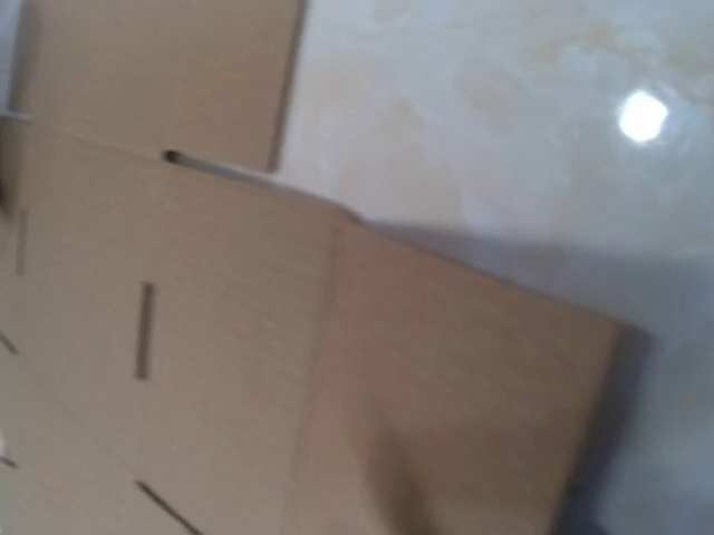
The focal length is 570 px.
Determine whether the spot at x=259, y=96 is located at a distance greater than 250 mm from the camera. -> no
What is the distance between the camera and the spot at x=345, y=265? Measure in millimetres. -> 116 mm
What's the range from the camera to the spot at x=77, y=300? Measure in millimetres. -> 194 mm
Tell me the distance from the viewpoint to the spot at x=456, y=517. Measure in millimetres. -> 102 mm
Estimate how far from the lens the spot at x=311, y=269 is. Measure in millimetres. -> 121 mm
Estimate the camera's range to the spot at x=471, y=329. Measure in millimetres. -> 98 mm
